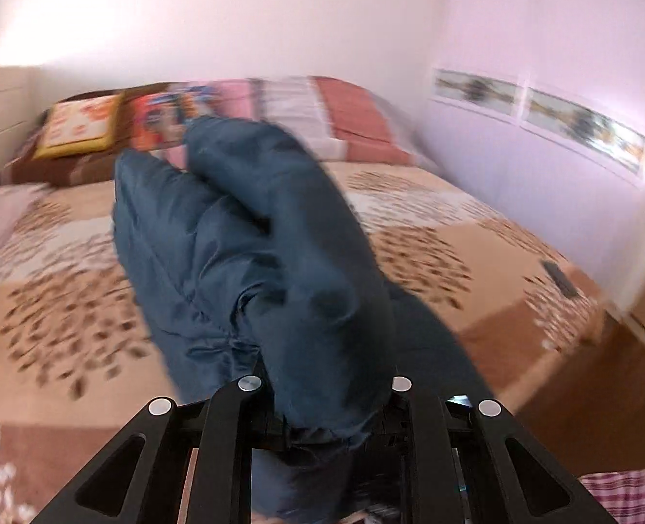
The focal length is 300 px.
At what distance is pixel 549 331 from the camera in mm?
475

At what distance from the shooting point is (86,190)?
0.723 metres

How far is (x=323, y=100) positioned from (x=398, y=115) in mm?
697

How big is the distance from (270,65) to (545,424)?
1.779 m

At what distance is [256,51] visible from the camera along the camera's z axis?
49.49 inches

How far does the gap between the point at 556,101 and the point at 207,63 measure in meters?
1.879

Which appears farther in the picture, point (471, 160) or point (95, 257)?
point (471, 160)

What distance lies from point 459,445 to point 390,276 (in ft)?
1.659

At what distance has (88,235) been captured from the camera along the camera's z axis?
52.9cm

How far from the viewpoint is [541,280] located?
0.644 meters

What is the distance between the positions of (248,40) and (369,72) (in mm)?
799

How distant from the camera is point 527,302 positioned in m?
0.552

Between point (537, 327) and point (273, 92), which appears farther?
point (273, 92)

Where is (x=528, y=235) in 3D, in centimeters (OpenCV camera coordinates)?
(74.2, -9.1, 88.2)

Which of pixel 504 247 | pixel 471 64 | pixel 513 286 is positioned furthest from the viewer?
pixel 471 64

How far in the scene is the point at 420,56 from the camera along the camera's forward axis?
65.76 inches

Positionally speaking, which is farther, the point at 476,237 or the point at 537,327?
the point at 476,237

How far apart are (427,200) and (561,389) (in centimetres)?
74.2

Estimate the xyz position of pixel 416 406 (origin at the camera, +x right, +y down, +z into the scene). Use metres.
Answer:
(0.026, 0.040, 0.073)

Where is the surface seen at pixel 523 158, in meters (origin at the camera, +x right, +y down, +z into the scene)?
(1.171, -0.597, 1.365)

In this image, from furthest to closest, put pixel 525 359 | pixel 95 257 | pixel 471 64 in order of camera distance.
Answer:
pixel 471 64 > pixel 95 257 > pixel 525 359

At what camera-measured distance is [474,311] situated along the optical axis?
1.650 feet

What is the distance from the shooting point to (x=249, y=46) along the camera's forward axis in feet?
4.022
